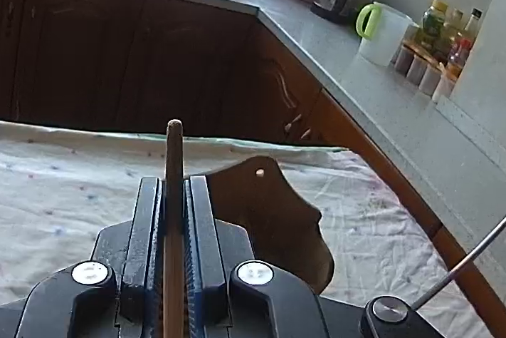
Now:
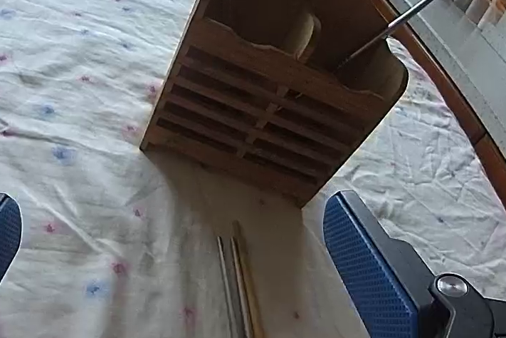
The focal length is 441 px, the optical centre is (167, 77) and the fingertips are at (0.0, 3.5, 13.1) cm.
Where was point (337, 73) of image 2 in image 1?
[284, 258]
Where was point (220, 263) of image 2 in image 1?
out of view
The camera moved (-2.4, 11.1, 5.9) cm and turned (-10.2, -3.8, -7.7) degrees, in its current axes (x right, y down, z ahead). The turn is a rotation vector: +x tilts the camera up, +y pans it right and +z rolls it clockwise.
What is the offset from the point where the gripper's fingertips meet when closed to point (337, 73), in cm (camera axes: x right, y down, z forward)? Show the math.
Match in image 1: (284, 258)
Lens distortion: too large to triangulate
Depth by eye ≈ 31.7 cm
Right of the camera ≈ 12.9 cm
Down from the camera ≈ -0.2 cm
Offset = (right, down, depth) − fingertips = (12.9, -0.2, 31.7) − (0.0, 3.5, 13.1) = (12.9, -3.7, 18.6) cm
Would the fingertips close on that exact spot? no
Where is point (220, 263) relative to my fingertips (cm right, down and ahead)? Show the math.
Match in image 1: out of view, so can't triangulate
Depth by eye ≈ 26.7 cm
Right of the camera ≈ 3.4 cm
Down from the camera ≈ 12.1 cm
Offset = (right, down, depth) − fingertips = (3.4, 12.1, 26.7) − (0.0, 3.5, 13.1) = (3.4, 8.6, 13.6) cm
Would the fingertips close on that exact spot? no
